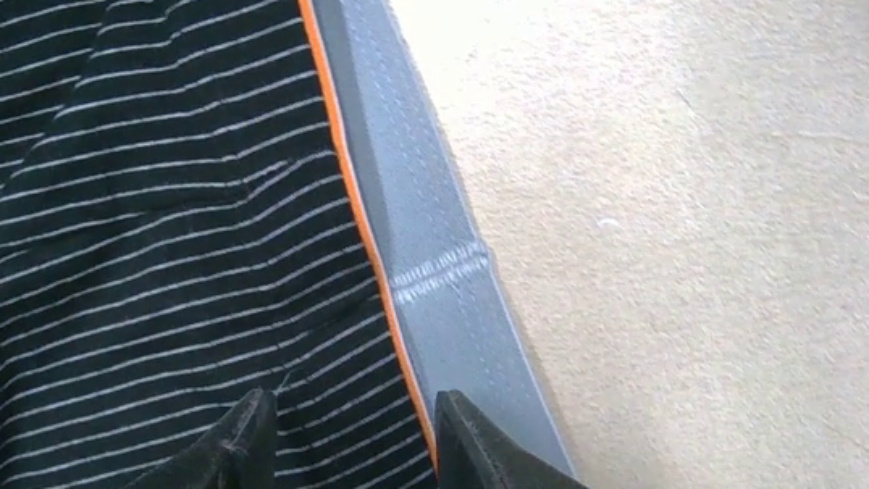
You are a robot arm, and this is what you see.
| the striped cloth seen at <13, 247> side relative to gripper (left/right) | left |
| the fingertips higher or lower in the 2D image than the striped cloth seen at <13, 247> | lower |
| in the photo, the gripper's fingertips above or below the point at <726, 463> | above |
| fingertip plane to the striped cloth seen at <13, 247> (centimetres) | 3 |
